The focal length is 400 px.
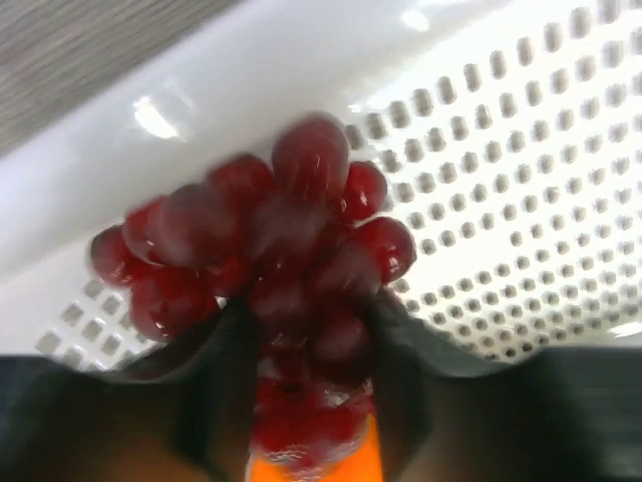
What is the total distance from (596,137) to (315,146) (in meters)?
0.12

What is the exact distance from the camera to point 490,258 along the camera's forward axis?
18.8 cm

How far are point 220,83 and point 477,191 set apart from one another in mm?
112

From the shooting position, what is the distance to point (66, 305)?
0.18m

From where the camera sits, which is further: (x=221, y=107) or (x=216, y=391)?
(x=221, y=107)

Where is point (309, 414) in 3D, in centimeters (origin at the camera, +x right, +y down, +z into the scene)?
(-0.4, 5.4, 12.4)

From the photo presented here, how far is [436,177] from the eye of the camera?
0.16 meters

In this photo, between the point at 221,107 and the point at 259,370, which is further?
the point at 221,107

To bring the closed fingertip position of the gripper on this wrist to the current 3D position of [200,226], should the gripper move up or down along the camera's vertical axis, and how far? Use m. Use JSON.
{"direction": "up", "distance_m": 0.023}

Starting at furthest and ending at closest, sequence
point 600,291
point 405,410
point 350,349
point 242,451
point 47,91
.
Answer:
point 600,291 → point 47,91 → point 350,349 → point 242,451 → point 405,410

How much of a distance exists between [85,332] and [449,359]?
0.17 meters

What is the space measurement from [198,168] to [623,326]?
0.772 ft

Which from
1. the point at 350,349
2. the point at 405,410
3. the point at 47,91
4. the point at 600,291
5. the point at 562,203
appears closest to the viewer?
the point at 405,410

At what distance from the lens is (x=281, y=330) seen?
0.11 m

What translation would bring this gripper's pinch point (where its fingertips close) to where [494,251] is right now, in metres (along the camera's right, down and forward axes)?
(0.085, -0.014, 0.036)

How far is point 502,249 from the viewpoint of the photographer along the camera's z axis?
0.18m

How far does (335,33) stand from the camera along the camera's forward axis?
0.435 ft

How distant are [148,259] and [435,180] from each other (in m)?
0.11

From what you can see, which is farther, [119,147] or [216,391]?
[119,147]

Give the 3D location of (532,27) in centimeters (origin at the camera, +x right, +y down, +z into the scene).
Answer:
(7.2, -7.4, 13.4)

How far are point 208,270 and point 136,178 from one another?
0.219 feet

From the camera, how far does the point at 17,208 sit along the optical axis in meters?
0.16

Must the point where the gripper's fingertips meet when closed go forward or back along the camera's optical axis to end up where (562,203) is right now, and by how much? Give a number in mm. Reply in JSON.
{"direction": "forward", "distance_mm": 24}

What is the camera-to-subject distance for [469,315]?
0.21m

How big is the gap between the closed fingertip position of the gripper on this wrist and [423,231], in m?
0.06

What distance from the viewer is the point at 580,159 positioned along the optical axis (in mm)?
162

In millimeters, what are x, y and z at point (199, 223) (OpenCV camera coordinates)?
(-33, -5, 107)
